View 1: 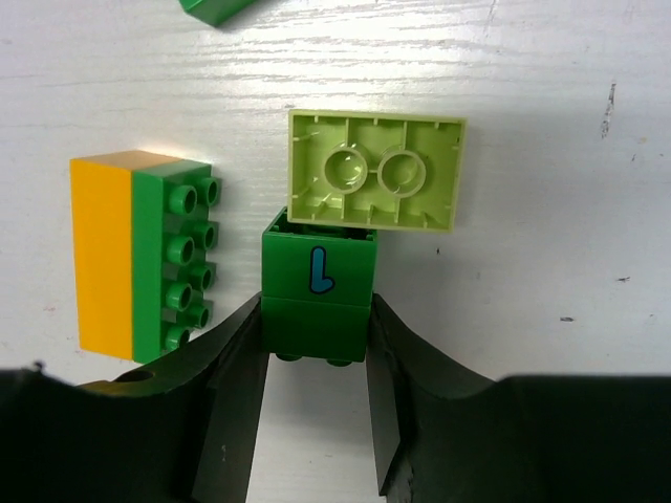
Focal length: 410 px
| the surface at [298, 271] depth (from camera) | 116 millimetres |
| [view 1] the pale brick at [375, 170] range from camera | 115 millimetres |
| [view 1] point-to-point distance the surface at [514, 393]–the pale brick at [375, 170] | 87 millimetres |
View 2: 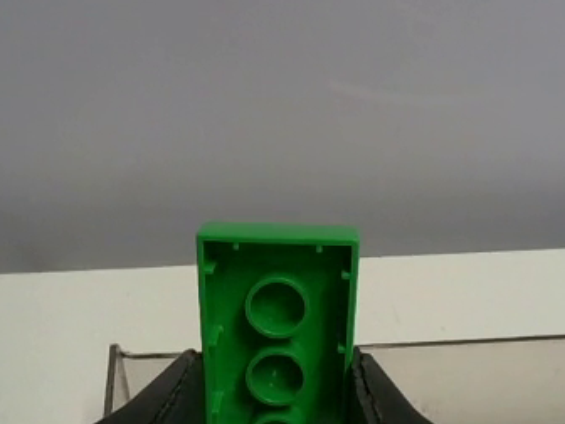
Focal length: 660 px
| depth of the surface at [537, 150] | 369 millimetres |
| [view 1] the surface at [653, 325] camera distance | 139 millimetres |
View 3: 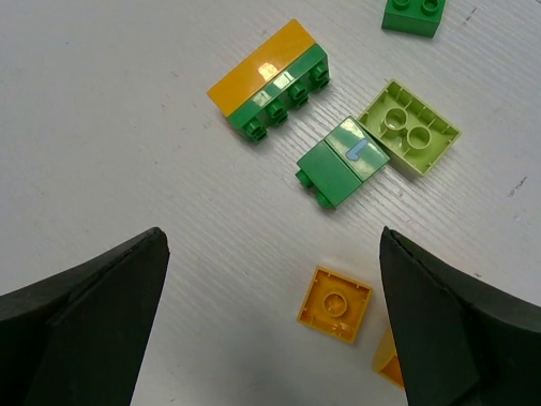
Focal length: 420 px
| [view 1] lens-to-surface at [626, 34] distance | 114 millimetres |
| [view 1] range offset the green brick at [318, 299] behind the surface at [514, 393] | 83 millimetres |
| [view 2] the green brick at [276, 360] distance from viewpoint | 134 millimetres |
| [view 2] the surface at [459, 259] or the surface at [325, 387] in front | the surface at [325, 387] |
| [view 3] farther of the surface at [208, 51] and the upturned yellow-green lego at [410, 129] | the surface at [208, 51] |
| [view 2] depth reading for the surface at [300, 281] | 130 millimetres |
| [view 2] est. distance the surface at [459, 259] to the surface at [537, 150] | 76 millimetres |
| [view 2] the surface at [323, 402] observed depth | 135 millimetres |
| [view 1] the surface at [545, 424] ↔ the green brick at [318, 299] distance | 90 millimetres |
